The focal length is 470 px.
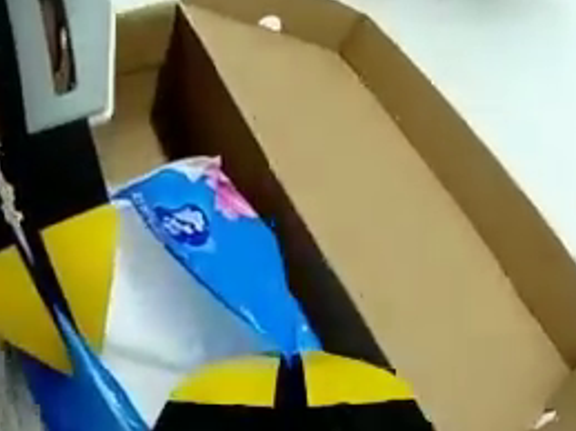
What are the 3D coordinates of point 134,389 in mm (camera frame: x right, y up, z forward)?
(-44, -52, 125)

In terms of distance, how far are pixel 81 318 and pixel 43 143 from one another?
0.048m

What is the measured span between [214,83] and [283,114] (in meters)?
0.039

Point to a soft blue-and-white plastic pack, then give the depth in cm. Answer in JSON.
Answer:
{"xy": [212, 267], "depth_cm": 13.8}

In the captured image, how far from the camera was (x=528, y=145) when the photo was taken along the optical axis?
0.361 m

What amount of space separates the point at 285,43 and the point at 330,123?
0.086 m

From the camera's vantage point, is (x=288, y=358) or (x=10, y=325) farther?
(x=288, y=358)

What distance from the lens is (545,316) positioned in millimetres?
250

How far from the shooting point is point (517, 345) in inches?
8.65

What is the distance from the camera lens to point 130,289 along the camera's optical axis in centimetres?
13.3

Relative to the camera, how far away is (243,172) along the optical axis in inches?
8.70

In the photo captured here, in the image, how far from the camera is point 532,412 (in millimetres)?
184

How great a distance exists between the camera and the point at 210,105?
0.793 ft

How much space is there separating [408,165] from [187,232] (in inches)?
7.38

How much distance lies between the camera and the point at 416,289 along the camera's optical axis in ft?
0.650

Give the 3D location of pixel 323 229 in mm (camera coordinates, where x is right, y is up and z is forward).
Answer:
(14, -6, 187)

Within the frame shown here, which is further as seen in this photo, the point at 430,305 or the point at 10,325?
the point at 430,305

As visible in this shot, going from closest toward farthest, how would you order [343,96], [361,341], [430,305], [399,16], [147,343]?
1. [147,343]
2. [361,341]
3. [430,305]
4. [343,96]
5. [399,16]
